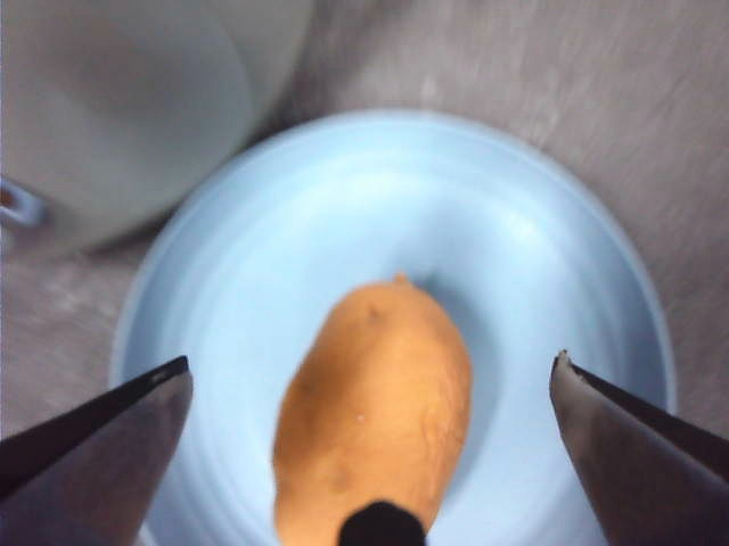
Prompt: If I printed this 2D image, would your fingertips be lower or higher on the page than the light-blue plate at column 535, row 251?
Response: Lower.

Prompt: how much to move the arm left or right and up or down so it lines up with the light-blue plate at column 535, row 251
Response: Right: 2.6 inches, up: 0.2 inches.

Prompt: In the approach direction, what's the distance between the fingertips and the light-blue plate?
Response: 3.2 inches.

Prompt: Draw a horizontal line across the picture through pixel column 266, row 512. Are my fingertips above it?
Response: Yes.

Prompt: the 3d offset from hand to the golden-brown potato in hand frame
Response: Right: 0.1 inches, down: 0.7 inches, forward: 0.3 inches.

